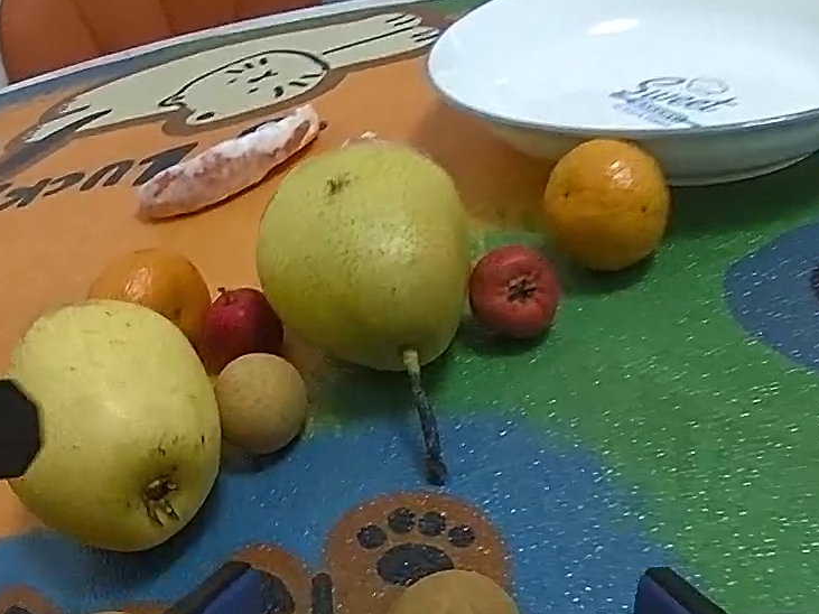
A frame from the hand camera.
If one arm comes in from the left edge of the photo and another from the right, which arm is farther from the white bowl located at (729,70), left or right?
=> left
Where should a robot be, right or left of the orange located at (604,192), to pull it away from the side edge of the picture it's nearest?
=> left
